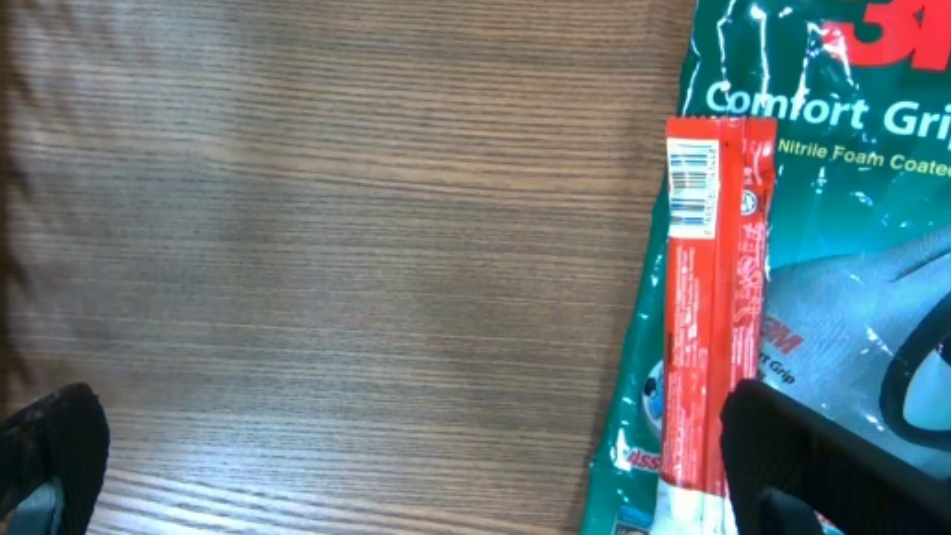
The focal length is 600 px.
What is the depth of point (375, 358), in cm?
22.4
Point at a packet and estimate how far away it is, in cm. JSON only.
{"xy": [848, 34], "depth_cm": 18.0}
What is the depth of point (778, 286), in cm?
19.2
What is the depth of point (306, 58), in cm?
22.0
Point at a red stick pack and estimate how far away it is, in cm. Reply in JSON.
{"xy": [721, 178], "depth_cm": 19.0}
